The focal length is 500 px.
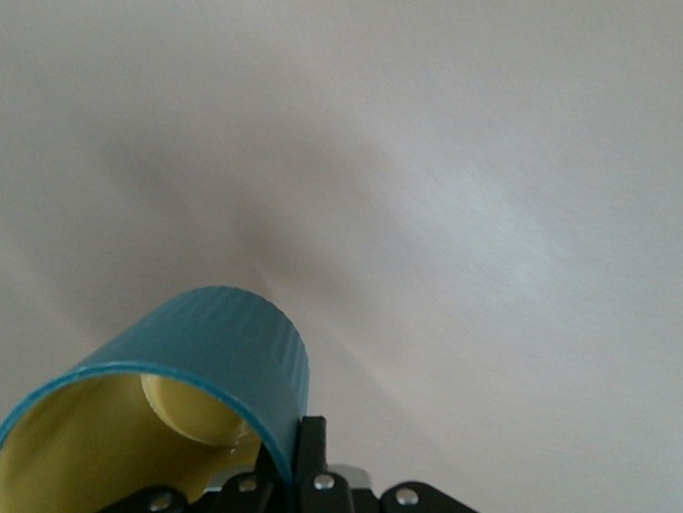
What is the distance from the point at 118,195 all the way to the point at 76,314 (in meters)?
0.069

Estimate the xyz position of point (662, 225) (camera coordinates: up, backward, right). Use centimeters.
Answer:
(1.5, -24.5, 15.7)

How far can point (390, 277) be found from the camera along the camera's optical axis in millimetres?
253

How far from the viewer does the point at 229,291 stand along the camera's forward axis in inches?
7.56

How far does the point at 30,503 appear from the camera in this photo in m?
0.139

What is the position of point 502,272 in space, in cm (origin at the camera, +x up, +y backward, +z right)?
(-0.8, -25.1, 8.1)

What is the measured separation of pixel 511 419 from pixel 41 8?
0.311m

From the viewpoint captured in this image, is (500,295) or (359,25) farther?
(500,295)

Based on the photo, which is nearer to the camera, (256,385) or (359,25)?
(256,385)

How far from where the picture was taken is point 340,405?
0.266 metres

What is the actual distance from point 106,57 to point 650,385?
0.319 m

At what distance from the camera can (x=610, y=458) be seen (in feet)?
0.881

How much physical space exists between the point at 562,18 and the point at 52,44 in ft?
0.784

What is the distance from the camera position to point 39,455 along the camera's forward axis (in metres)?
0.145

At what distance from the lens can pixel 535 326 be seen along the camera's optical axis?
256 millimetres

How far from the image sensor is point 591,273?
0.821ft

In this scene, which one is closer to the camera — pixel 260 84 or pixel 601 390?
pixel 260 84

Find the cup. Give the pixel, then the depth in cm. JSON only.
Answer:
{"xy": [217, 350], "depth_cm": 13.6}
